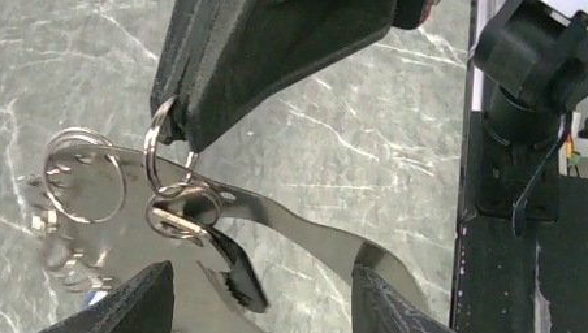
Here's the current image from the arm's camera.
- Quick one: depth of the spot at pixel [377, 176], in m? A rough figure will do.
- Its depth is about 0.54 m.
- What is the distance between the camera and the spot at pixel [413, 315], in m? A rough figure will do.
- Looks like 0.10 m.
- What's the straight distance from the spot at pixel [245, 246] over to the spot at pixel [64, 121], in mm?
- About 272 mm apart.
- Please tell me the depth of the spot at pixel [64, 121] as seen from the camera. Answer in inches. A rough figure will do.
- It's 25 in away.
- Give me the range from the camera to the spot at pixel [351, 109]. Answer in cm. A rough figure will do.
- Around 59 cm.
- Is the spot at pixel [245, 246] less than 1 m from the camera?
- Yes
